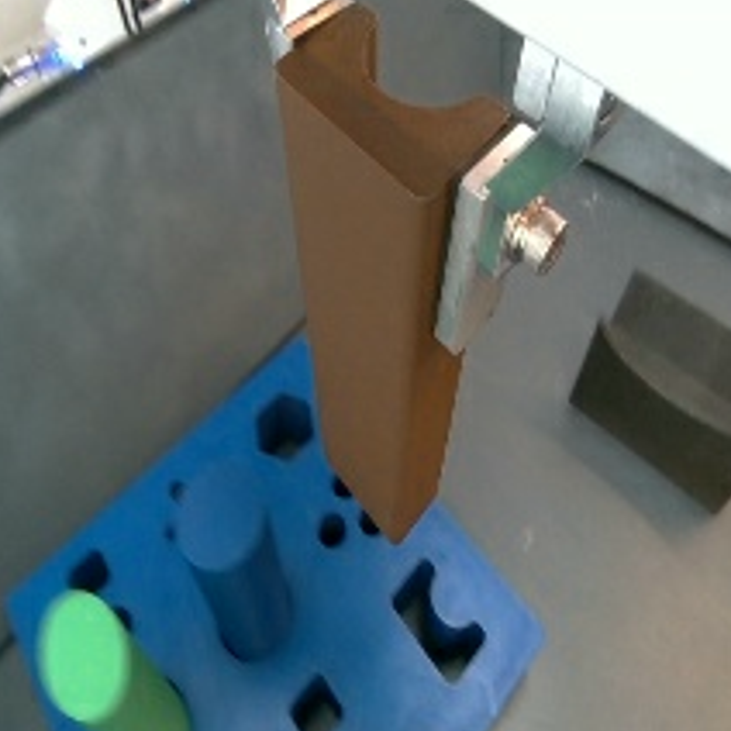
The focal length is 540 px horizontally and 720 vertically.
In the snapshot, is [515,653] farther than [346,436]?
Yes

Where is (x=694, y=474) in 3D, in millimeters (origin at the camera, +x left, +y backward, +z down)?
(-238, -395, 59)

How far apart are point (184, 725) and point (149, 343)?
8.26 inches

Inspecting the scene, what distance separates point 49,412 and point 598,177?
21.42 inches

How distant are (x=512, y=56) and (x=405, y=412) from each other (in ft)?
1.81

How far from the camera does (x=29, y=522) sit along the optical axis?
1.176 ft

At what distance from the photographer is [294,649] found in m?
0.31

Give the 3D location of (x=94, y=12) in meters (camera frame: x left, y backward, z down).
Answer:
(0.276, -0.533, -0.271)

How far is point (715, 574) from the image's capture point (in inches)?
14.96

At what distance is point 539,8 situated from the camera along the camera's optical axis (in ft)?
0.25

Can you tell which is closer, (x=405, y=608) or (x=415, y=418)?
(x=415, y=418)

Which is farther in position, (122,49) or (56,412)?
(122,49)

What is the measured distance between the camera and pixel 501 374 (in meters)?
0.46

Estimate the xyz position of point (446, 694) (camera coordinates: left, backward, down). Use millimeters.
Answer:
(-44, -298, 135)

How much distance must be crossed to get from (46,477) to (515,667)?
31.6 cm

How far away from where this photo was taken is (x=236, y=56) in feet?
1.45

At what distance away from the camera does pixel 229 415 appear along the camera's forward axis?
0.38 m

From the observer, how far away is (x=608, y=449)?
42.6 centimetres

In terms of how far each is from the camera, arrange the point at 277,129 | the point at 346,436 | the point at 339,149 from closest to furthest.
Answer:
the point at 339,149, the point at 346,436, the point at 277,129

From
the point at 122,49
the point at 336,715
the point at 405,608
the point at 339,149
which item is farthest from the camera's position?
the point at 122,49

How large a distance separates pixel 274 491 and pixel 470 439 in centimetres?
16.3

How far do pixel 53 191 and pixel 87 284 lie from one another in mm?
53

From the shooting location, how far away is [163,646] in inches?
12.15
